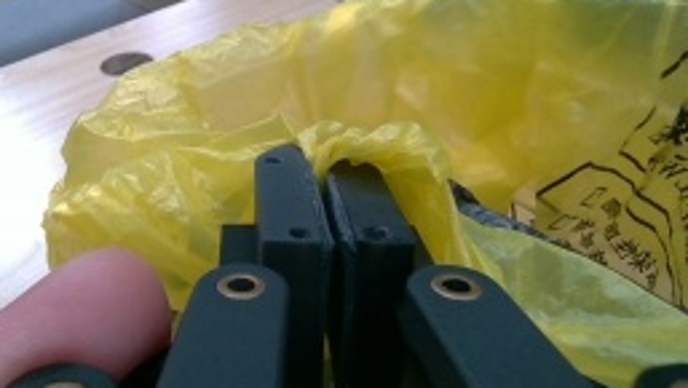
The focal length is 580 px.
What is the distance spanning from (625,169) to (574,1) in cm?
5.7

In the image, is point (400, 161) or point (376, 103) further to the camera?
point (376, 103)

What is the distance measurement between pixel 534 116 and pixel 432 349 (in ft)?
0.520

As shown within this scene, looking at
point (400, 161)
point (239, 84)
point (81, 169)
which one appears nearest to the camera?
point (400, 161)

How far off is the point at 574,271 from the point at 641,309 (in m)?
0.015

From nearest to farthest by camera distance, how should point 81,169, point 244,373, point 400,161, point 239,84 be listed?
1. point 244,373
2. point 400,161
3. point 81,169
4. point 239,84

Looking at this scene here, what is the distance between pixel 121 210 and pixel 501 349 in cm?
7.6

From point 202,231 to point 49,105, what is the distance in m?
0.406

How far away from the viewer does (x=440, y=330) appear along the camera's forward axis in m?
0.067

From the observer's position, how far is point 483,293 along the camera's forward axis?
75 mm

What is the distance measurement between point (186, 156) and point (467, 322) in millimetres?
80

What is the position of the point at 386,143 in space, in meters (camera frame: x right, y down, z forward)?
(0.007, -0.009, 0.108)

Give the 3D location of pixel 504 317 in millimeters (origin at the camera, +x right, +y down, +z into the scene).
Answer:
(18, 14, 70)

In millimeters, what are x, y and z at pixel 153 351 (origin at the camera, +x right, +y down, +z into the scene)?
(-24, 20, 72)

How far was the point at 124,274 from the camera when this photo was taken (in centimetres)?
7.3

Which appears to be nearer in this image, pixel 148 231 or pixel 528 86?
pixel 148 231

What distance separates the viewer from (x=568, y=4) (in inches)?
7.70

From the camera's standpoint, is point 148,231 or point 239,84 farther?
point 239,84

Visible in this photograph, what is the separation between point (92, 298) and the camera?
68 mm

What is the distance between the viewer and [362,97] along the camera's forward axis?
198 mm

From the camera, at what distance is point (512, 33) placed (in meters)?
0.199

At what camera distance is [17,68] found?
1.611 ft

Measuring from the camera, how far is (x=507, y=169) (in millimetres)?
215
